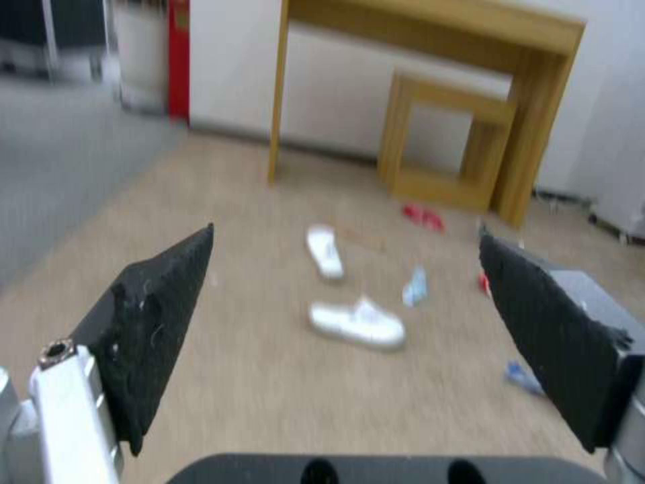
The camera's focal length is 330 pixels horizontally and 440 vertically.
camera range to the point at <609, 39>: 210.1 centimeters
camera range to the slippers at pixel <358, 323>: 88.6 centimeters
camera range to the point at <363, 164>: 219.2 centimeters
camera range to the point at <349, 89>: 208.4 centimeters
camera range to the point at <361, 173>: 202.5 centimeters
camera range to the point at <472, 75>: 213.6 centimeters
